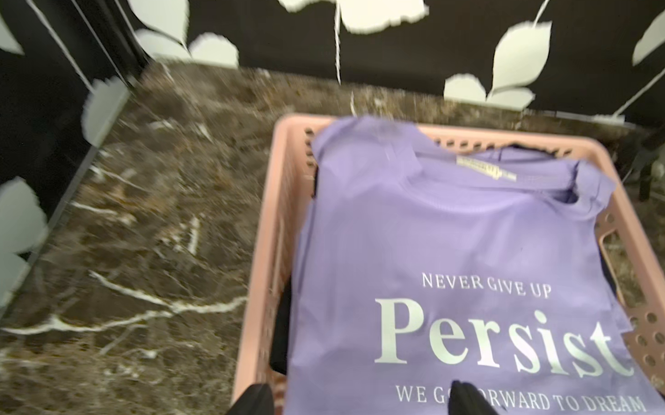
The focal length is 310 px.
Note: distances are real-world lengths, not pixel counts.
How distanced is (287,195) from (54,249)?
230 mm

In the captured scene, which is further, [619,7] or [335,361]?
[619,7]

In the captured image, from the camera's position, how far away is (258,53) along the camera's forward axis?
17.57 inches

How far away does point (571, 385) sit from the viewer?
0.192m

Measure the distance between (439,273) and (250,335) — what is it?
0.495 ft

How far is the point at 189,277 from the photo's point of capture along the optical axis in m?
0.310

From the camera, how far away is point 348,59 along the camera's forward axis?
434 mm

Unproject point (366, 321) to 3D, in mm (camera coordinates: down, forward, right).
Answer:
(81, 225, 26)

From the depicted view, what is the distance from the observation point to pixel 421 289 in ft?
0.780

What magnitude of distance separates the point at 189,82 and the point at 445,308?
41.8 cm

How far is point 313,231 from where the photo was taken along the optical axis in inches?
10.15

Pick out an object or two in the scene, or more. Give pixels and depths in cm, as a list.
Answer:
- basket [659, 345]: 21.9 cm
- limp lavender shirt [450, 240]: 25.9 cm

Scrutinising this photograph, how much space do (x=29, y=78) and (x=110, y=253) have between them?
7.74 inches

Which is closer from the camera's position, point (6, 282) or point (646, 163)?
point (646, 163)

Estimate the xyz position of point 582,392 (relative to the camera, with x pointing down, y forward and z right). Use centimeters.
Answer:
(11.9, 18.8, 17.2)

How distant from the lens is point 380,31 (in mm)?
396

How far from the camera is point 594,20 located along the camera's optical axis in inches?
13.71

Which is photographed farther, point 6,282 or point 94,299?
point 6,282
